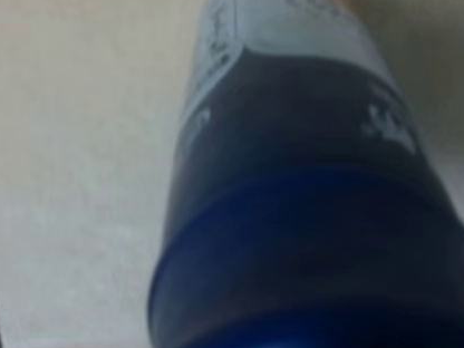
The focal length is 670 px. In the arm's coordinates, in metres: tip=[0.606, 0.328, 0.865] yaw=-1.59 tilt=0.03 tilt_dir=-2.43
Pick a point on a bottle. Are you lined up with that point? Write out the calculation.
Bottle: at (300, 161)
Spot straight below the gripper: (252, 97)
Error right in the image ≈ 0.003 m
Error up in the image ≈ 0.041 m (measured parallel to the ground, though from here the point appears below the landing spot)
Image right, in the arm's axes = (cos(yaw), sin(yaw)) = (cos(-1.59), sin(-1.59)) = (-0.019, -1.000)
Image up, in the arm's axes = (-sin(yaw), cos(yaw)) = (1.000, -0.019)
Move = error right × image right + error up × image up = 0.003 × (-0.019, -1.000) + 0.041 × (1.000, -0.019) = (0.041, -0.004) m
Goal = tip + move = (0.606, 0.328) + (0.041, -0.004) = (0.647, 0.324) m
Length of the move = √(0.041² + (-0.004)²) = 0.041 m
Lined up (within 0.02 m)? 0.041 ≥ 0.02, so no
